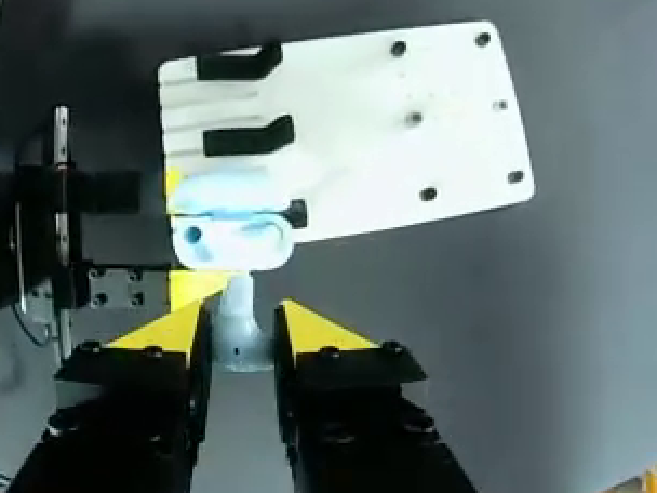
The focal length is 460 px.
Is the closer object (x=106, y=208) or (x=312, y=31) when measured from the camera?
(x=106, y=208)

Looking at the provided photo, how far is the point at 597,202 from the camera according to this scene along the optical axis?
1.226 ft

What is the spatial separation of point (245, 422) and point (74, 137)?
0.280 meters

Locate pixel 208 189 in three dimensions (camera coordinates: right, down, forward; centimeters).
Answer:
(-4.8, -2.3, 17.9)

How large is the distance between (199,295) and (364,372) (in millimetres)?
129

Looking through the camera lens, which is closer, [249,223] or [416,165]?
[249,223]

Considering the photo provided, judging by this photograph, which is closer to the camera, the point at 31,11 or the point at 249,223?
the point at 249,223

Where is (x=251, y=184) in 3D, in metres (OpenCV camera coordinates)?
(-0.030, -0.024, 0.180)

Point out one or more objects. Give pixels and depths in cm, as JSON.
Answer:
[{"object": "open case", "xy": [230, 234], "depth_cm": 18.6}, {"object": "small white earbud", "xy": [234, 327], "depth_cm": 10.1}]

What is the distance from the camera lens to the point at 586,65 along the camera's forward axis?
0.371m

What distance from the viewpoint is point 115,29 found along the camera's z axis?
13.32 inches

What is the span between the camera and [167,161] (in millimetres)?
337

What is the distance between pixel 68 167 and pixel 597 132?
0.428m

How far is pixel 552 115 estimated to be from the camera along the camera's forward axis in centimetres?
36.8

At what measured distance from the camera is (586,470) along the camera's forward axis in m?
0.384

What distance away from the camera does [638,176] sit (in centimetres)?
37.8

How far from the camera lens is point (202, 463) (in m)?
0.354
